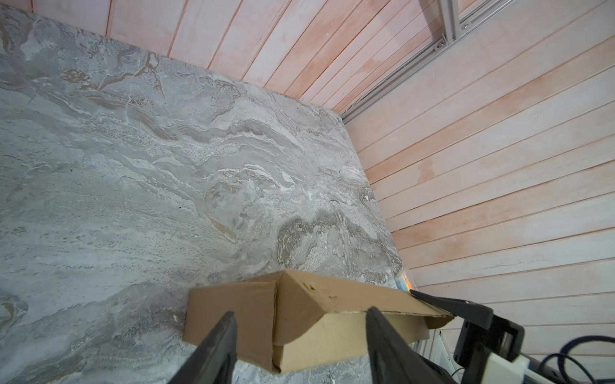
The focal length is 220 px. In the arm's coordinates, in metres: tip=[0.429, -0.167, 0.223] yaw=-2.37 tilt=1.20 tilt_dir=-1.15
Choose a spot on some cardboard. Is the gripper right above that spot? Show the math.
Cardboard: at (299, 312)
Going straight down, the gripper lands at: (163, 343)
Offset right in the picture ≈ 0.027 m
Offset up in the picture ≈ 0.009 m
Picture right, in the arm's axes = (cos(yaw), sin(yaw)) = (cos(-2.37), sin(-2.37)) = (-0.717, -0.697)
Picture up, in the arm's axes = (-sin(yaw), cos(yaw)) = (0.697, -0.717)
Move = offset right · picture right + offset up · picture up = 0.027 · (-0.717, -0.697) + 0.009 · (0.697, -0.717) = (-0.013, -0.025) m
Target = tip + move = (0.429, -0.167) + (-0.013, -0.025) = (0.416, -0.192) m
Length of the move = √((-0.013)² + (-0.025)²) = 0.028 m
Lined up (within 0.02 m)? 0.028 ≥ 0.02, so no
